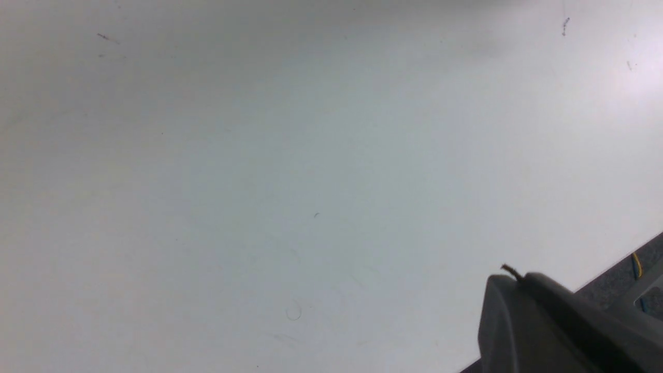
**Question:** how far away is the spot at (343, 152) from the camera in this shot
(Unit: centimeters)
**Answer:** Maybe 32.7cm.

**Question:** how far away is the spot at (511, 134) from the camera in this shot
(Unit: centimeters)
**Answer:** Maybe 35.5cm.

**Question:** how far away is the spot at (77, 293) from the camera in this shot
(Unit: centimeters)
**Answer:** Maybe 28.6cm.

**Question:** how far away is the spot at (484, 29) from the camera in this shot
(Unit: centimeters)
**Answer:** Maybe 36.0cm.

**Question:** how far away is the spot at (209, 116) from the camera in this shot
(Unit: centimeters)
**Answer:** Maybe 31.2cm.

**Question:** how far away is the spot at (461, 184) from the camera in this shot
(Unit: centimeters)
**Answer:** Maybe 34.2cm.

